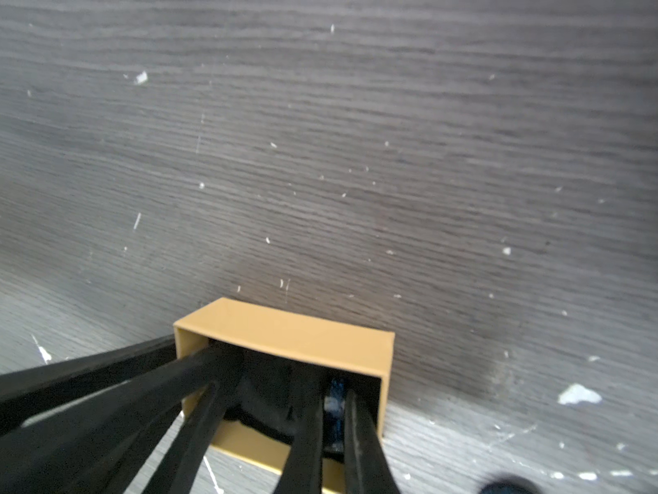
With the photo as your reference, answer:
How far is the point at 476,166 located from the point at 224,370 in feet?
0.35

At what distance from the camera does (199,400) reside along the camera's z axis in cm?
10.1

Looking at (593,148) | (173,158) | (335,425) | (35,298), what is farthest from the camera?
(35,298)

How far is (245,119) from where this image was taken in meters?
0.10

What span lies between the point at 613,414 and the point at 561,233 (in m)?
0.06

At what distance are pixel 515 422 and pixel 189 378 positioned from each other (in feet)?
0.36

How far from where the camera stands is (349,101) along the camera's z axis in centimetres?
9.0

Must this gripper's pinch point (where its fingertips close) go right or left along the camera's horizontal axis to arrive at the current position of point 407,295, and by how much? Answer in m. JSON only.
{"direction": "right", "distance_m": 0.023}

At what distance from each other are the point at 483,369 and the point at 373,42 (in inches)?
4.15

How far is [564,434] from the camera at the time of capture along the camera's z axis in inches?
3.41

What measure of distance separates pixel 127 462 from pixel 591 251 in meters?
0.17

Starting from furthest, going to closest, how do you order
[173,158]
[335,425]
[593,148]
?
[173,158]
[335,425]
[593,148]

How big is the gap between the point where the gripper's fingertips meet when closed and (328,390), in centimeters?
0.8

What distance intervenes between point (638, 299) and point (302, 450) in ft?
0.33

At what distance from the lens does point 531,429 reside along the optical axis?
0.295 ft

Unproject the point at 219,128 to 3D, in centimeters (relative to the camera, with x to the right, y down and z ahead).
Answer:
(-4.2, -4.2, 10.9)

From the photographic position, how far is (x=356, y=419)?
3.14 inches

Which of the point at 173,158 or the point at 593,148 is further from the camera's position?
the point at 173,158

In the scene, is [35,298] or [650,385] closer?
[650,385]

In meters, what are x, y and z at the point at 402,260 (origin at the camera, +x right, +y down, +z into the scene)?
(0.026, 0.004, 0.094)

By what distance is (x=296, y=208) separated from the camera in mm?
104

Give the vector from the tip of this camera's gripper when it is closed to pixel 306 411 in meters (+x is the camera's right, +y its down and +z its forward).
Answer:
(-0.012, -0.004, -0.010)

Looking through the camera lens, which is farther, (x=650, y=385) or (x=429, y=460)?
(x=429, y=460)

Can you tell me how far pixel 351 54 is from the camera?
3.42 inches

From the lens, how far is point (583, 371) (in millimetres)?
81

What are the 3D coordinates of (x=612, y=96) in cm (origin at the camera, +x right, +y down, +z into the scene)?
(7.3, -3.6, 6.7)

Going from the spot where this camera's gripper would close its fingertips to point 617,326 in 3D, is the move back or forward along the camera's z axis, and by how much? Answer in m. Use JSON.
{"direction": "back", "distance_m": 0.019}
